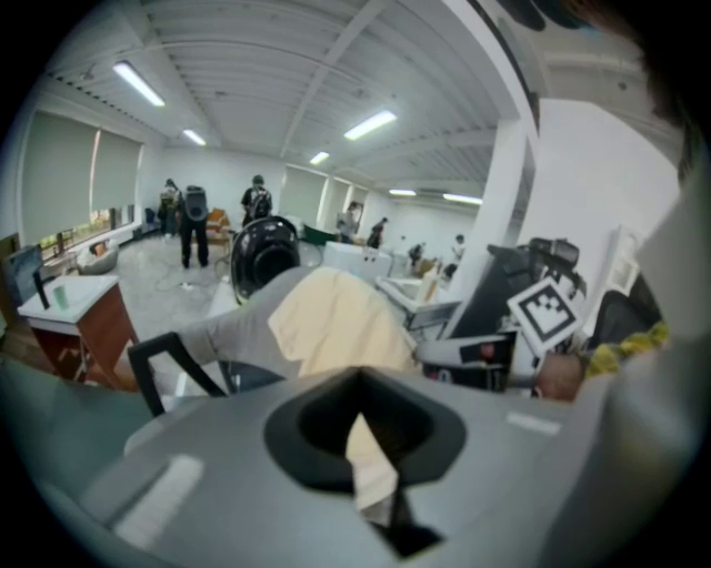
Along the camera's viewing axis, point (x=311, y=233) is 18ft out.
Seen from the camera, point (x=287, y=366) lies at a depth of 1ft.
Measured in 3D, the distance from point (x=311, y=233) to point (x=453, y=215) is 15ft.
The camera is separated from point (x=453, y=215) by 14ft.
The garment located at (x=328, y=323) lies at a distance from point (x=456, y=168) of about 14ft.
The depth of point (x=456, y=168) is 9ft.
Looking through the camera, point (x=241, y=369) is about 2ft away.
